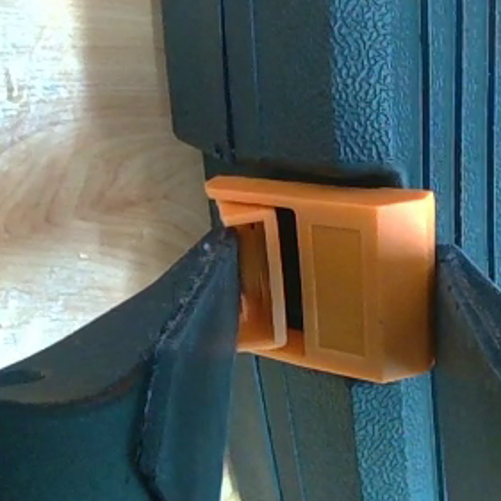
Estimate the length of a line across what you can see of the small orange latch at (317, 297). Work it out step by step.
Real size ≈ 3.7 cm
Endpoints: (312, 368), (326, 185)
Size in pixels = √((326 − 312)² + (368 − 185)²) = 184 px
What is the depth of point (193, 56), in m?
0.150
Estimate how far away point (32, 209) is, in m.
0.151
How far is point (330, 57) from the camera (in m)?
0.124
